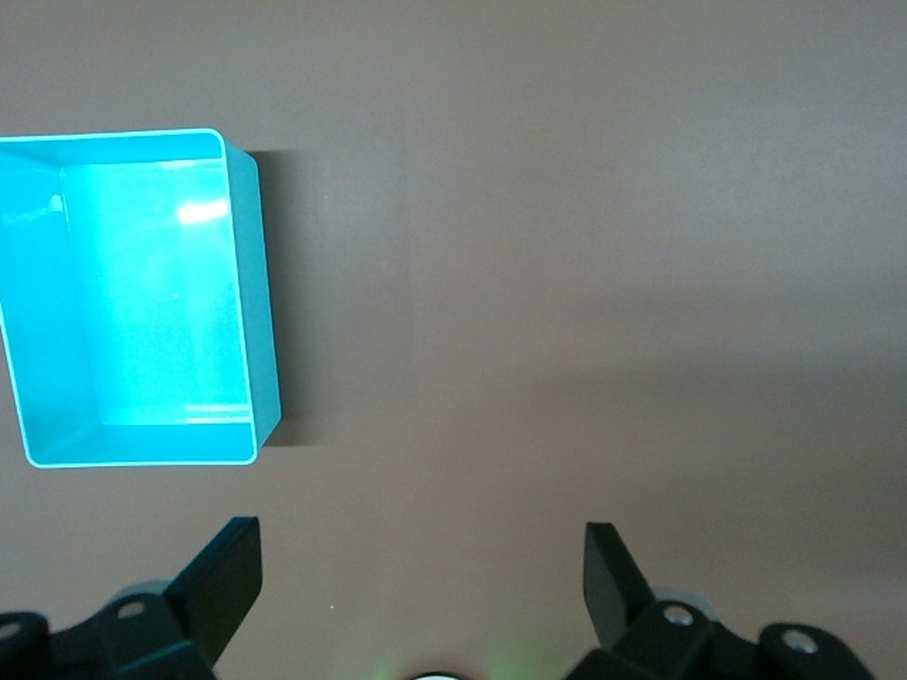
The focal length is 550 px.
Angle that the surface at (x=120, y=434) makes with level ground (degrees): 85°
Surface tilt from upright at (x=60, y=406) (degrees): 3°
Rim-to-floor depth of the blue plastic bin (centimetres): 9.4 cm
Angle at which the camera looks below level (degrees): 79°
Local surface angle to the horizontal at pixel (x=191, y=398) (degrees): 0°
